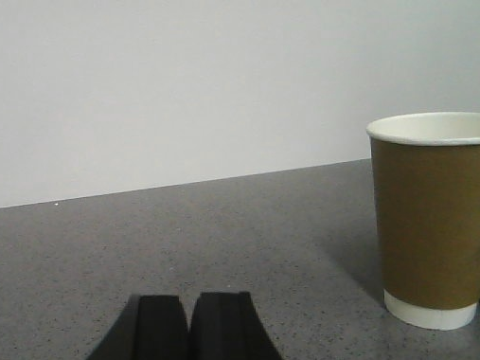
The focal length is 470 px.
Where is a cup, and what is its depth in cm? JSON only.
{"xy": [436, 218], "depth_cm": 28.4}
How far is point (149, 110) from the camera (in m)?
0.67
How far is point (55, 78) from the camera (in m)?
0.64
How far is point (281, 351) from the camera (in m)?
0.31
